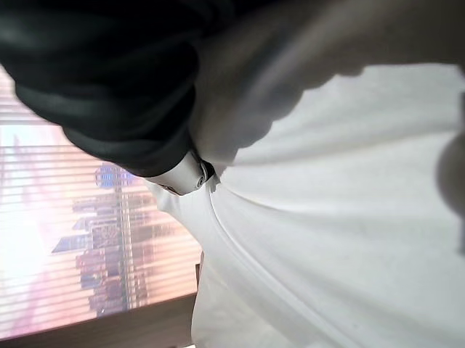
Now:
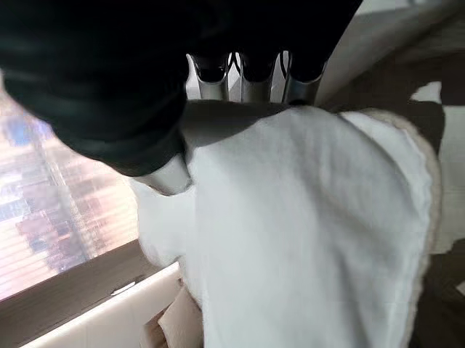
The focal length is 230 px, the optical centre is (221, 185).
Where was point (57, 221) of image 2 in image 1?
[111, 261]
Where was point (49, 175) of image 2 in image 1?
[119, 216]
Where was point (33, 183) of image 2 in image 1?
[104, 221]
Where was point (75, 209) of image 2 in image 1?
[130, 253]
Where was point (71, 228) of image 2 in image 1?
[121, 270]
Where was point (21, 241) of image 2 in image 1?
[75, 274]
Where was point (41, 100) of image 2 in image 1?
on the gripper
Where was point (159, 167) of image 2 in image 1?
on the gripper
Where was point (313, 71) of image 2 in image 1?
out of view
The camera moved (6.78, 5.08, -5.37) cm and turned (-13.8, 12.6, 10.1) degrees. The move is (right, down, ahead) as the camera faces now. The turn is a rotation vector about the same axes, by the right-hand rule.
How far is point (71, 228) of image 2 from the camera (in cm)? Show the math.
In image 1: (121, 270)
Lens distortion: small
Corrected for the turn = (121, 270) rotated by (13.8, -12.6, -10.1) degrees = (77, 239)
Parallax in y = 239 - 228 = 11 px
Pixels from centre = 239 - 185 = 54 px
Depth = (focal length · move down - pixels from centre · move ahead) / parallax = (230 · 5.08 - 54 · (-5.37)) / 11 = (1168.4 - (-289.98)) / 11 = 1458.38 / 11 = 132.6 cm
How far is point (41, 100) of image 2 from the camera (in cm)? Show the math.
In image 1: it moves with the camera, so can't triangulate
Estimated depth ≈ 5.2 cm
